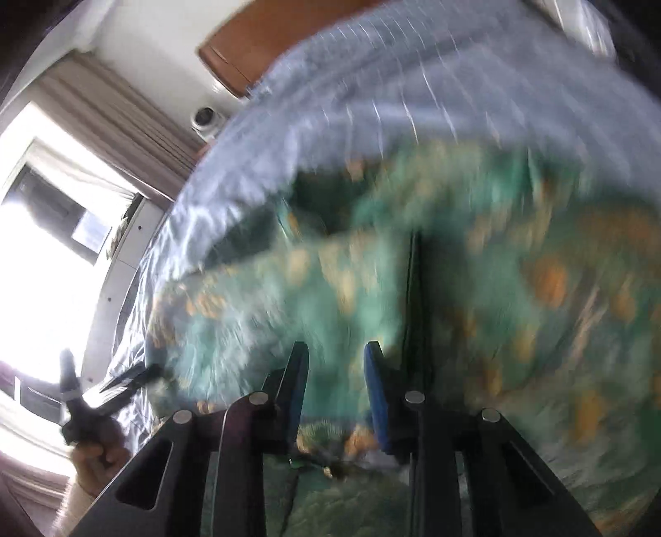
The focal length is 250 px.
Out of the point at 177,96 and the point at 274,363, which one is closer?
the point at 274,363

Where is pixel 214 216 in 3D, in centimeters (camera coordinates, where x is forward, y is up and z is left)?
(45.0, 13.7, 23.1)

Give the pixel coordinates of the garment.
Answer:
(516,289)

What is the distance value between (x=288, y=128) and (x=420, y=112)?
31.9cm

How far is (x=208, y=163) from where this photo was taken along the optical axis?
0.72 metres

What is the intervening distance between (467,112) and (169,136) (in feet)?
7.88

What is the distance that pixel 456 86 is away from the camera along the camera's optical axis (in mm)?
259

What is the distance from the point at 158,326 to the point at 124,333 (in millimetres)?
446

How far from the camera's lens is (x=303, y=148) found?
1.247 feet

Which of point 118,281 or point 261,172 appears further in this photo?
point 118,281

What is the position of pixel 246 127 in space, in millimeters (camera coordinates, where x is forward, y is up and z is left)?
(697, 530, 287)

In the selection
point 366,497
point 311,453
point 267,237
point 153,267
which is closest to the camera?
point 366,497

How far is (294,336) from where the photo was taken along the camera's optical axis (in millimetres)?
174

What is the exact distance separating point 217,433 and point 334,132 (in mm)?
408

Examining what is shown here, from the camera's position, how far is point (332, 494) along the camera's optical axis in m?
0.12

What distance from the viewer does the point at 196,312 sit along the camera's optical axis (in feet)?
0.80

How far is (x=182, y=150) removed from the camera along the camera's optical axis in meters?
1.74

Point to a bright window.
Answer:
(49, 247)

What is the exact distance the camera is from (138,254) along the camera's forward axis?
1560mm
